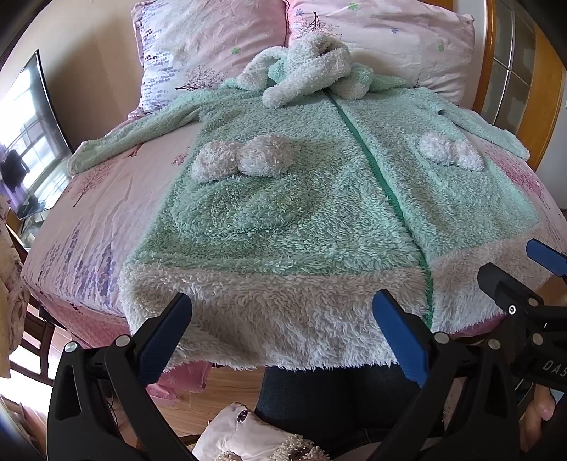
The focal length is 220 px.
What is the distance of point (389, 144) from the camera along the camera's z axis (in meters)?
0.22

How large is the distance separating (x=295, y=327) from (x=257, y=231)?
7.3cm

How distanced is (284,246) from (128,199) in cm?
22.3

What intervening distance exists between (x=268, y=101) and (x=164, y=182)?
0.688 feet

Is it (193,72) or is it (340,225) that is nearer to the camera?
(340,225)

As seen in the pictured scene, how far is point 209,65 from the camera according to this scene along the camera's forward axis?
1.260ft

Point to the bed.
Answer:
(89,227)

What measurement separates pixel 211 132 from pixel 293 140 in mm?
132

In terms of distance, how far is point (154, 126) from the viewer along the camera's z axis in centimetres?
33.3

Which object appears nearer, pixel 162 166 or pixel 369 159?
pixel 369 159

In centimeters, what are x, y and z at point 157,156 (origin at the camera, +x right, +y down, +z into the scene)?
(-19.5, -11.6, 28.9)

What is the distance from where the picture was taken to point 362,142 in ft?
0.76

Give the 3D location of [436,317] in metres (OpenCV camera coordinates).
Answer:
(0.104, 0.059, 0.112)

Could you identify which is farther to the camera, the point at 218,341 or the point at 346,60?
the point at 346,60

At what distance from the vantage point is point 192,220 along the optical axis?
0.16 m

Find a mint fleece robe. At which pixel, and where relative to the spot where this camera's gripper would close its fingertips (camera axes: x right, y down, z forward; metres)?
(283, 198), offset (0.001, -0.060, 0.042)

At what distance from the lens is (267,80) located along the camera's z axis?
369 millimetres

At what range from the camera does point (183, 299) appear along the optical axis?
9.6cm

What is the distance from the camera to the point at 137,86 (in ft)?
1.61
